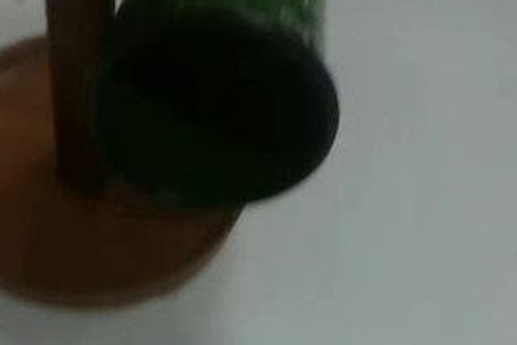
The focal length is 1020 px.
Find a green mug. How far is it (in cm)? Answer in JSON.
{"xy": [213, 90], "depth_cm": 39.5}
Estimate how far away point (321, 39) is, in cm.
36.3
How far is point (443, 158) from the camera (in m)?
0.485
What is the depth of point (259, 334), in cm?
43.0
